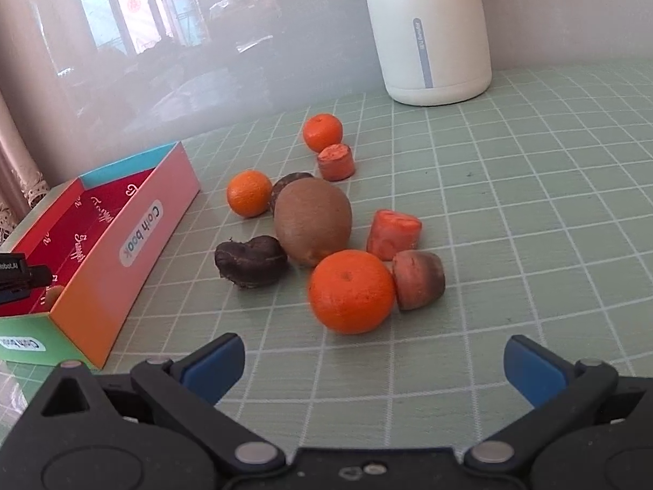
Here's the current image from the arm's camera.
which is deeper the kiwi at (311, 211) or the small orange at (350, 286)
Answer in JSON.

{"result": "kiwi"}

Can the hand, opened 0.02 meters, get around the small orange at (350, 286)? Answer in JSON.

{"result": false}

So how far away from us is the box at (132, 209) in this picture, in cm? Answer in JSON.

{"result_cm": 27.9}

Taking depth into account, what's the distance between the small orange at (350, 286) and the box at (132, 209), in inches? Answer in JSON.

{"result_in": 8.3}

